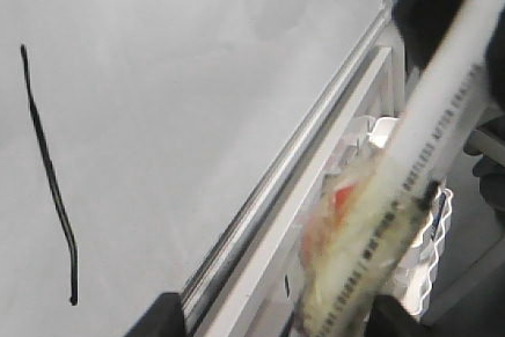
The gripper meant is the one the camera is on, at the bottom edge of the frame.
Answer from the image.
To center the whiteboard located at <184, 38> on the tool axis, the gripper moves 1.6 in left and 1.4 in up.
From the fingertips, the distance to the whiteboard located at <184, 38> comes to 7.2 in.
